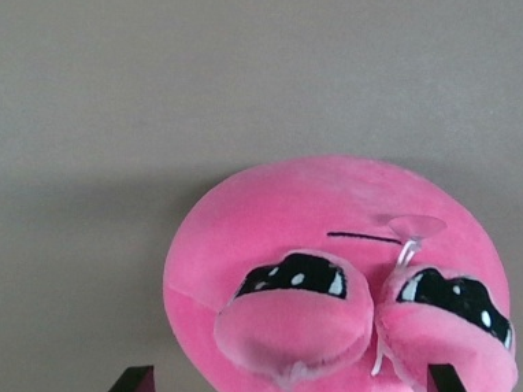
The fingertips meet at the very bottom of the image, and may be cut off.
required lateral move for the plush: Right
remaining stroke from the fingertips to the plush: 3.5 cm
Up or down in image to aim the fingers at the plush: Up
